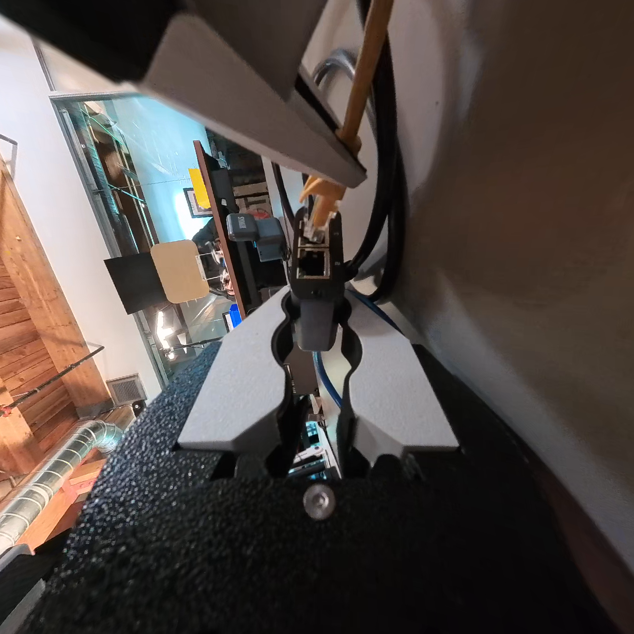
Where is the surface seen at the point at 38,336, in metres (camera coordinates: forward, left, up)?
(3.230, 3.378, -0.235)

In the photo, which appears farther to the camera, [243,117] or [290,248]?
[290,248]

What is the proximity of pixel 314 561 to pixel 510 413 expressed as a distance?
0.07m

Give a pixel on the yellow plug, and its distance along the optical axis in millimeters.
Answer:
[320, 212], 101 millimeters

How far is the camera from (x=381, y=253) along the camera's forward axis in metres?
0.13

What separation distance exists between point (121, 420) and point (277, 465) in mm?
4353

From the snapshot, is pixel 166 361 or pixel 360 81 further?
pixel 166 361

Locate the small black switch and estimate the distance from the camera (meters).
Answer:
(317,271), 0.109 meters

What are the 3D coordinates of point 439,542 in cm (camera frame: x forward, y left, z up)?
(4.5, -2.1, -3.8)

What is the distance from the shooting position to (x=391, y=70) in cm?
7.2

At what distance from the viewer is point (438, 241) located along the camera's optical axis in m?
0.09

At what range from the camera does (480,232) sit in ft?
0.23

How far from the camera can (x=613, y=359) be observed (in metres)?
0.05

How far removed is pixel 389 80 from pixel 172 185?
4099mm

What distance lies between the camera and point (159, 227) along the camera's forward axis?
3.44 metres

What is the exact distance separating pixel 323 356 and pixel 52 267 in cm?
430.9

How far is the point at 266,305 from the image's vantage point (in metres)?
0.12

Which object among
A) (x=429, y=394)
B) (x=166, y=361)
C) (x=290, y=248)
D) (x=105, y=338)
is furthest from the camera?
(x=166, y=361)

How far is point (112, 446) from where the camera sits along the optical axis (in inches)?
114.65
